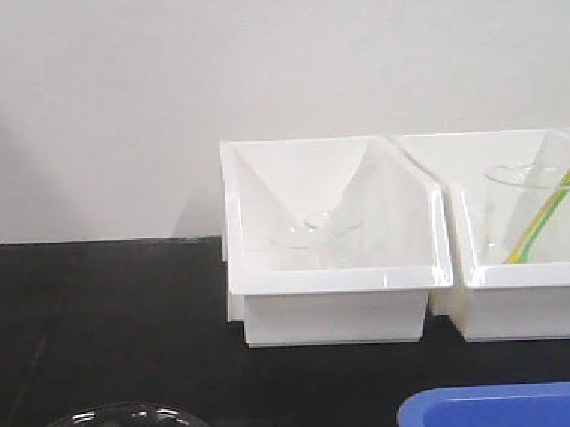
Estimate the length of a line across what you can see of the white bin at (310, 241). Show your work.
Physical span ~ 15.2 cm
Edge pixels: (225, 245), (444, 236)
Span in pixels = sqrt((444 - 225)**2 + (245 - 236)**2) = 219 px
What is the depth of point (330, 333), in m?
0.540
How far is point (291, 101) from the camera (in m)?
0.737
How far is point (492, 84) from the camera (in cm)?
72.7
